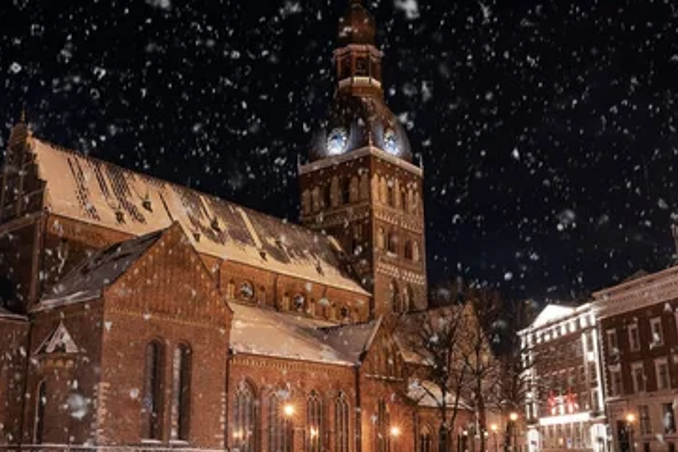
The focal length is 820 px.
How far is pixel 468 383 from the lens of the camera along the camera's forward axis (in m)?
67.7

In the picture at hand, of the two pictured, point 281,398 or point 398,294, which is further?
point 398,294

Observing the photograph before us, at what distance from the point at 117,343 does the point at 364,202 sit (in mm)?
35464

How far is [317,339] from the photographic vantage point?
54.6 meters

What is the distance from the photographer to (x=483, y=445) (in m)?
58.2

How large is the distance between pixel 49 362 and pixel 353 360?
1981 centimetres

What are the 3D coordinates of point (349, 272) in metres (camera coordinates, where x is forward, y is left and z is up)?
(71.07, -0.84, -4.00)

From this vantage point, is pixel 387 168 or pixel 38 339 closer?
pixel 38 339

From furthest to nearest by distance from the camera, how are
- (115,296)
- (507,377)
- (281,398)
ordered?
(507,377) > (281,398) > (115,296)

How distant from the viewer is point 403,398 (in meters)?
56.1

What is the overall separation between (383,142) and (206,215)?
69.3ft

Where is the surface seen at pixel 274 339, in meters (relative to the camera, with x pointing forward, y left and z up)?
(49.50, 3.96, -6.90)

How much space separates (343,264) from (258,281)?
14.0 metres

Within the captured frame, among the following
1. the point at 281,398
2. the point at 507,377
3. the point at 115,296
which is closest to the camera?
the point at 115,296

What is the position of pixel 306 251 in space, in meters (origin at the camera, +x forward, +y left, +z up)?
(67.27, 2.75, -2.10)

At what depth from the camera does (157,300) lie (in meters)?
42.1

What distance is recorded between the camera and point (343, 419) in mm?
51424

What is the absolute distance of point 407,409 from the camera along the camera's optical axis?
5630 cm

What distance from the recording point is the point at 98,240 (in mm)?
49521

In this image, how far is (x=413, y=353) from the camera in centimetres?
6608

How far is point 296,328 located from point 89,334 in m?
17.8

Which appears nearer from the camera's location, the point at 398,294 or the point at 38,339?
the point at 38,339

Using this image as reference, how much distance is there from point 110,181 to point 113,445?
2123 centimetres
